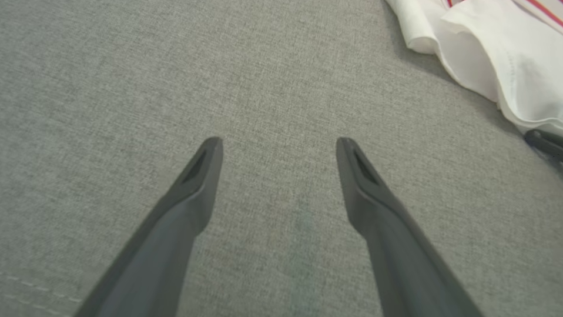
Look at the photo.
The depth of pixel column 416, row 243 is 2.7 inches.
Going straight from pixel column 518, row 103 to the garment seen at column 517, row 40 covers 1.6 inches.
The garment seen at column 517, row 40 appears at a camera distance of 7.1 inches.
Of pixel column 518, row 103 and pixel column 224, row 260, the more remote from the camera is pixel column 518, row 103.
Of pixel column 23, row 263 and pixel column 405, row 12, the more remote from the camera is pixel column 405, row 12.
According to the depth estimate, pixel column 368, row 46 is 7.5 inches from the camera.
